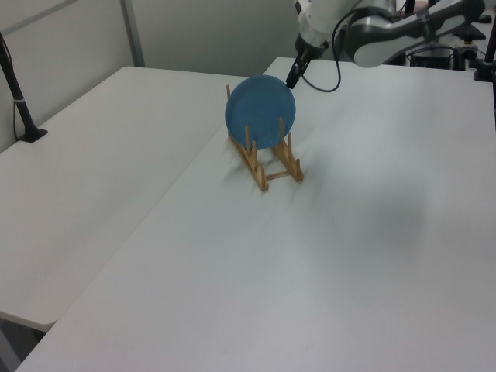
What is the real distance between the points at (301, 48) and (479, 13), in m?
0.378
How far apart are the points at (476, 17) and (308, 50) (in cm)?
35.7
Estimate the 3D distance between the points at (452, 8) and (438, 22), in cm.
3.3
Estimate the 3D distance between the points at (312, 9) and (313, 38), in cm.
6.6
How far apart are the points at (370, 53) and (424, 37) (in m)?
0.103
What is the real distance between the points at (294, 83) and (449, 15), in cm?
39.8
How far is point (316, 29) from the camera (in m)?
1.012
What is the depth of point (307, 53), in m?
1.096
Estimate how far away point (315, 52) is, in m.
1.086
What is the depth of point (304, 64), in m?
1.126
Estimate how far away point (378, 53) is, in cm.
92.8
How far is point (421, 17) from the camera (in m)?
0.875
